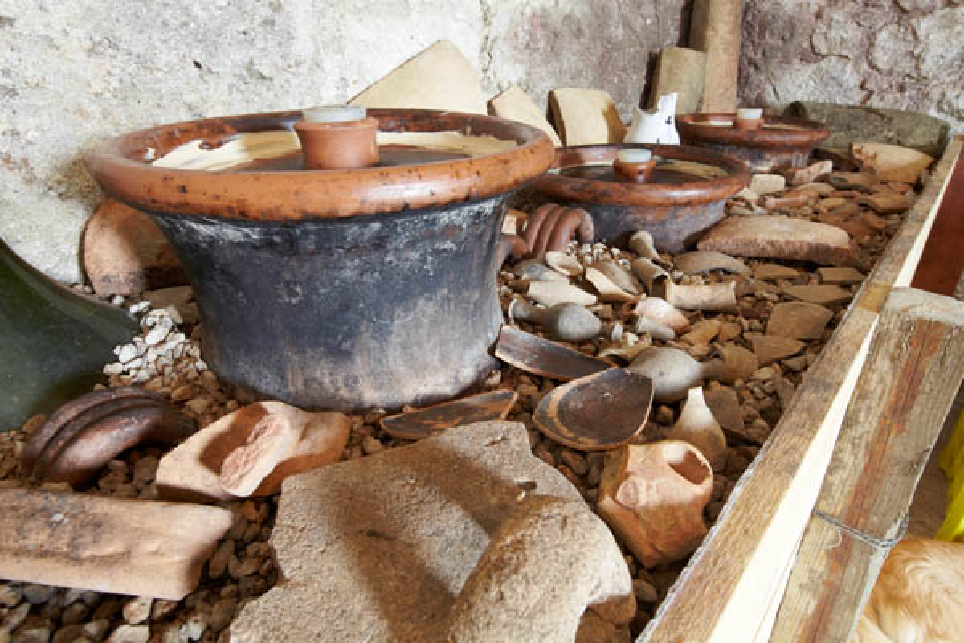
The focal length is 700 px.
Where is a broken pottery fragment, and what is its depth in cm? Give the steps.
Pixel: (235, 434)
Opposite edges: (158, 476), (351, 423)
Size in pixels = sqrt((351 - 158)^2 + (476 - 423)^2) = 200 px
True size ≈ 15.8 cm
Depth = focal length * true size / size in pixels = 700 * 15.8 / 200 = 55.3 cm
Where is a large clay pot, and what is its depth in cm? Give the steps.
Pixel: (336, 258)
Opposite edges: (98, 180), (494, 280)
Size in pixels = sqrt((494 - 98)^2 + (280 - 180)^2) = 408 px
True size ≈ 34.3 cm
Depth = focal length * true size / size in pixels = 700 * 34.3 / 408 = 58.8 cm
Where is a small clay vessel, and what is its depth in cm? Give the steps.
Pixel: (656, 499)
Opposite edges: (654, 442), (659, 563)
Size in pixels = sqrt((659 - 654)^2 + (563 - 442)^2) = 121 px
True size ≈ 8.5 cm
Depth = focal length * true size / size in pixels = 700 * 8.5 / 121 = 49.2 cm
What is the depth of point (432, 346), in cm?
64.2
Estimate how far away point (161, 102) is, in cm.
79.6
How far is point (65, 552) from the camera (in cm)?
45.4
